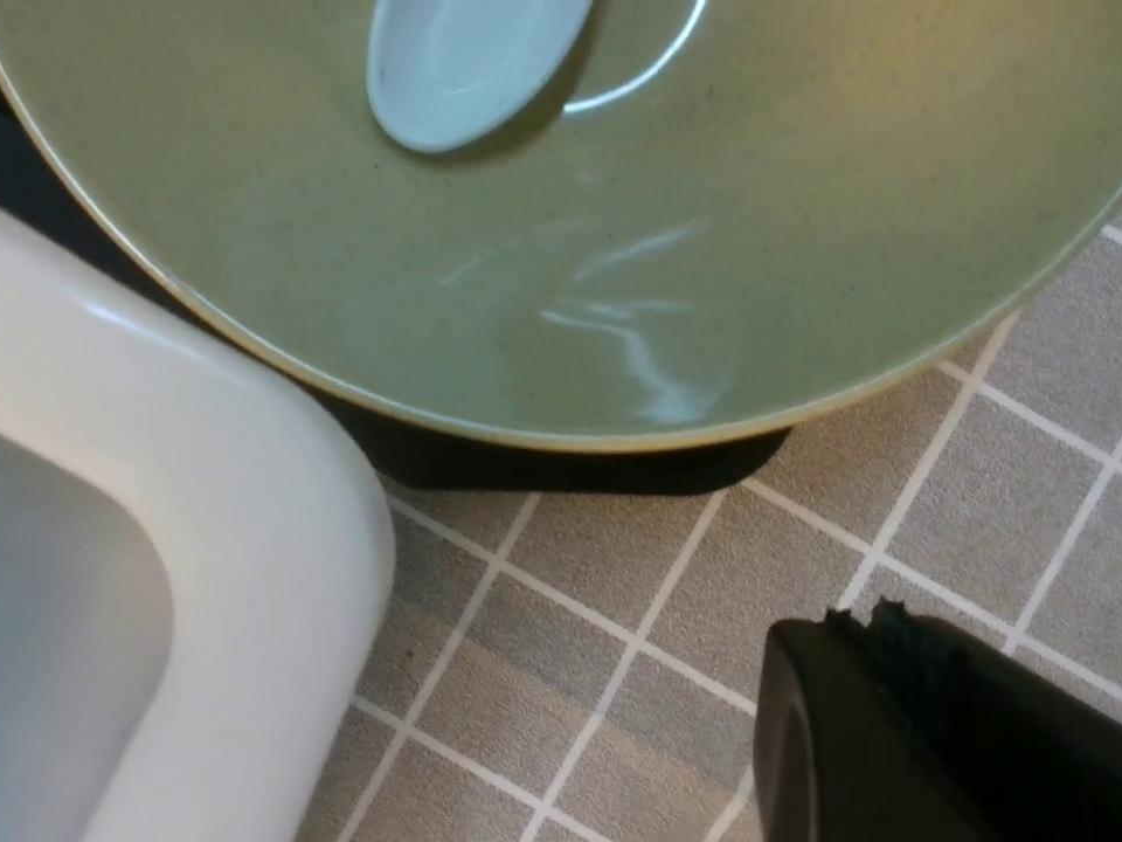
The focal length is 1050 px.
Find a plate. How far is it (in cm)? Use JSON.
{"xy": [792, 183], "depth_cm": 23.2}
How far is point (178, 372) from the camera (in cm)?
11.9
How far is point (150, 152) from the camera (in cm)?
20.1
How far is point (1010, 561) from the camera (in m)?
0.263
